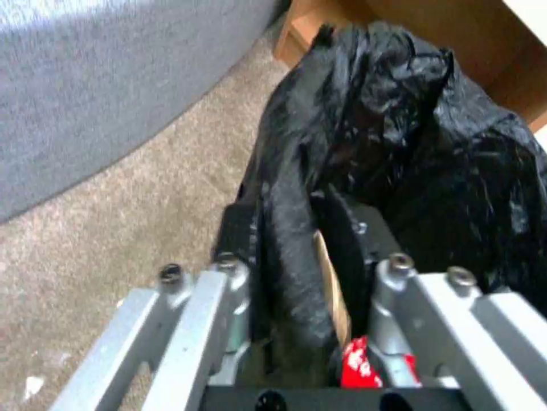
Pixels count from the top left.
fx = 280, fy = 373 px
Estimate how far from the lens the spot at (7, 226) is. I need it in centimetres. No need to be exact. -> 30
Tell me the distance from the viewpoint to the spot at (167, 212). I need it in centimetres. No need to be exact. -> 38
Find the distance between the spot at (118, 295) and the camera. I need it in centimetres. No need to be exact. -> 32
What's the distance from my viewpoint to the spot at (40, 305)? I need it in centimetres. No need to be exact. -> 29
